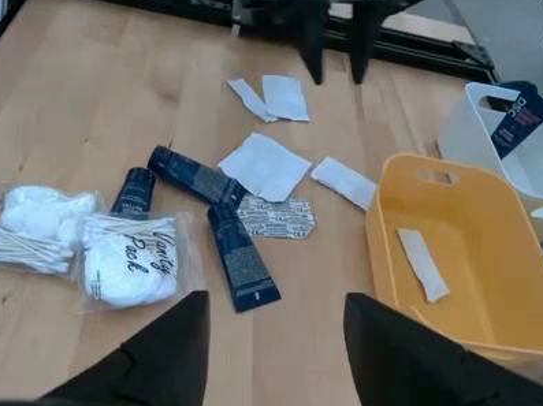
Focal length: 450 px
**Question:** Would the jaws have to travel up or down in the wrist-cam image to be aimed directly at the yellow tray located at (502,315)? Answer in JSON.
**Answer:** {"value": "down"}

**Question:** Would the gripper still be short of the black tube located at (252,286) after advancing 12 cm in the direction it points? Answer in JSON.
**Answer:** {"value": true}

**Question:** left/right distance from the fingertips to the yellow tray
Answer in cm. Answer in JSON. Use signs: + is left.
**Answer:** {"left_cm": -23.9}

